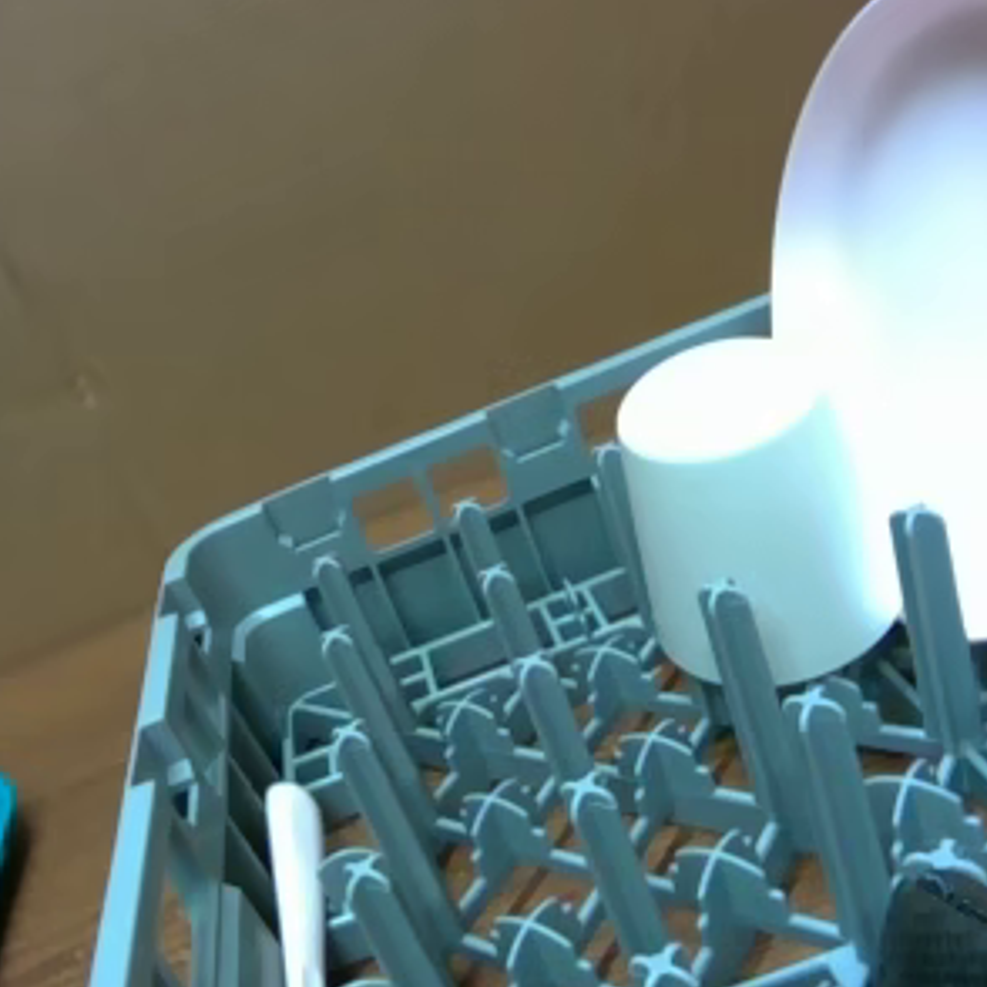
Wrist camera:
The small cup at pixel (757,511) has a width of 6.5 cm.
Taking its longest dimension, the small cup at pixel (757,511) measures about 10.1 cm.
